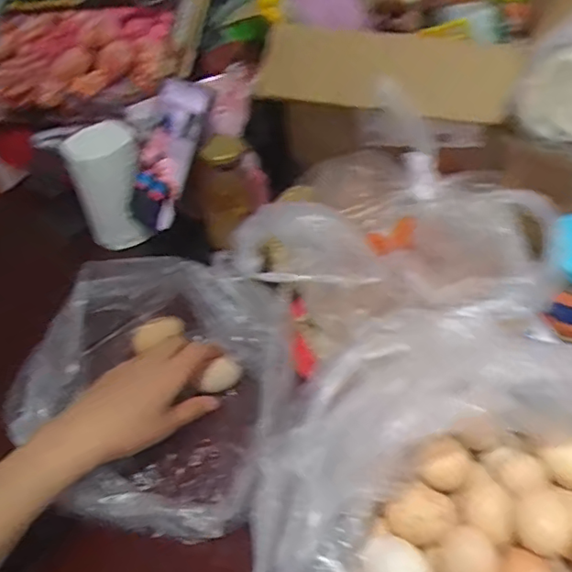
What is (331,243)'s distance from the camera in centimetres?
41.6

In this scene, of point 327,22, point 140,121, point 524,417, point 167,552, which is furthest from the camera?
point 140,121

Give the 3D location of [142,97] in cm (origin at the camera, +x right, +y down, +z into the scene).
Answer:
(-16.6, -21.8, 67.1)

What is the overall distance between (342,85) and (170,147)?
208 millimetres

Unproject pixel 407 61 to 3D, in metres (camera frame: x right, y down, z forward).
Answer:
(0.138, -0.254, 0.657)

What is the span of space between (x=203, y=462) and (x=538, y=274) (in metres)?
0.318

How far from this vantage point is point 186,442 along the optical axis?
0.525 metres

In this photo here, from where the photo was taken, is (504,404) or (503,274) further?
(503,274)

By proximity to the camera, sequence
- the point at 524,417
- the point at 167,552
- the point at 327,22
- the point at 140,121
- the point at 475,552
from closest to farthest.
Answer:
1. the point at 475,552
2. the point at 524,417
3. the point at 167,552
4. the point at 327,22
5. the point at 140,121

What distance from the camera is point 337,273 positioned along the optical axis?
1.371 feet

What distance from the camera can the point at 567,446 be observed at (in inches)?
16.93

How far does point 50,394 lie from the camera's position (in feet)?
1.621

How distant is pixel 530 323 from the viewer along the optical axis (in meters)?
0.464

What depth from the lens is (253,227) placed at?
45.4 centimetres

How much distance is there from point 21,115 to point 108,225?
8.82 inches

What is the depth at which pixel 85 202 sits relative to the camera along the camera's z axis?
658mm

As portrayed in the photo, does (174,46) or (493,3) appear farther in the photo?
(174,46)

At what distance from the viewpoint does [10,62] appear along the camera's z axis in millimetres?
760

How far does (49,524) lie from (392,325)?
1.087ft

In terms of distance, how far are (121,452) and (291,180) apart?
1.245ft

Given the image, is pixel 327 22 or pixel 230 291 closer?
pixel 230 291

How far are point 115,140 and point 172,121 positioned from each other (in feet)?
0.242

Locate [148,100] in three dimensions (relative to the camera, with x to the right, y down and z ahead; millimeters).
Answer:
(-158, -214, 669)
